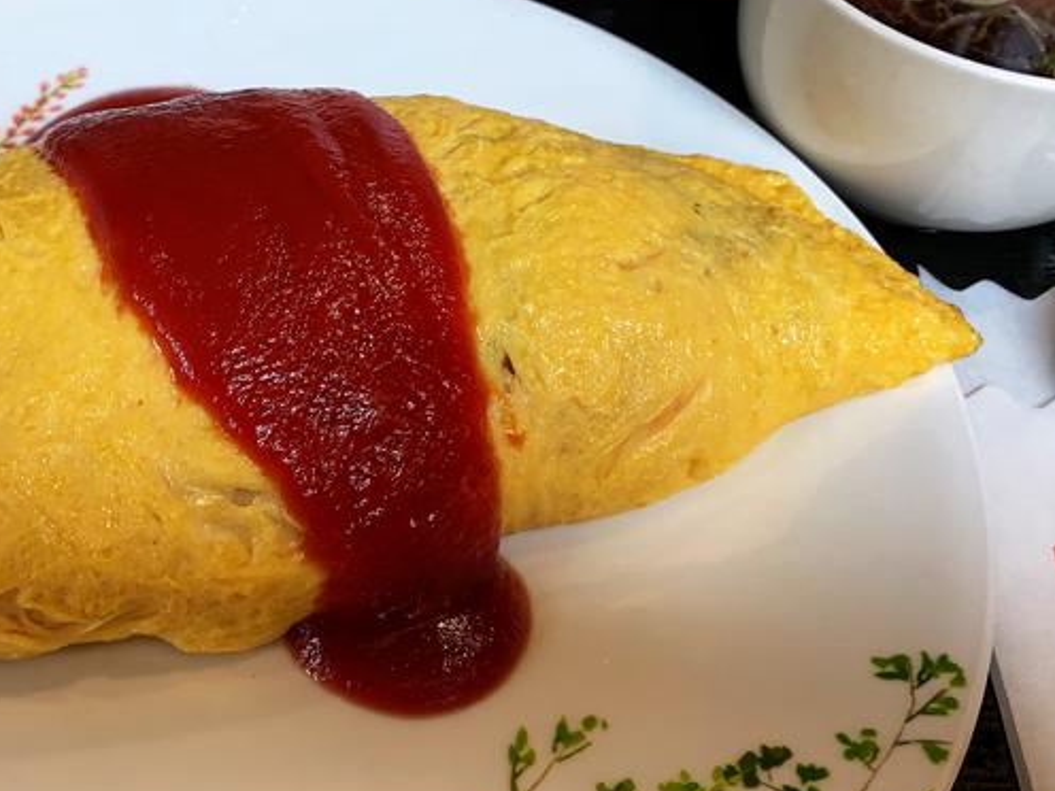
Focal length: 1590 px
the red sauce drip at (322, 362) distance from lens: 0.279 m
